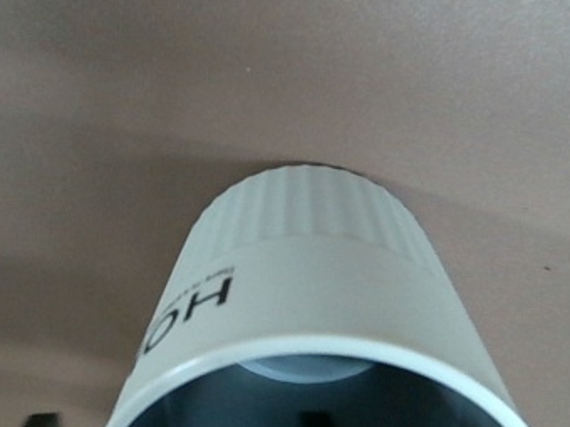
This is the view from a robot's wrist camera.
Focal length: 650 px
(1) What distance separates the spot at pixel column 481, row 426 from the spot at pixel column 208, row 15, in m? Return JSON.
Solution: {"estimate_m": 0.121}
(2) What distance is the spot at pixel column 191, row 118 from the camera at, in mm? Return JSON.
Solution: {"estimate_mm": 184}
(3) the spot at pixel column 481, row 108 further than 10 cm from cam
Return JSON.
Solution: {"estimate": true}
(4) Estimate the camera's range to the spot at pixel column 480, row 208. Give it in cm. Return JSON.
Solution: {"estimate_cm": 19.3}
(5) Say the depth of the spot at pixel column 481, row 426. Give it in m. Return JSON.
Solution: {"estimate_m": 0.143}
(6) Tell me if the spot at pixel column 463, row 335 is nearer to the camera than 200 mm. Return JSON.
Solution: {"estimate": true}
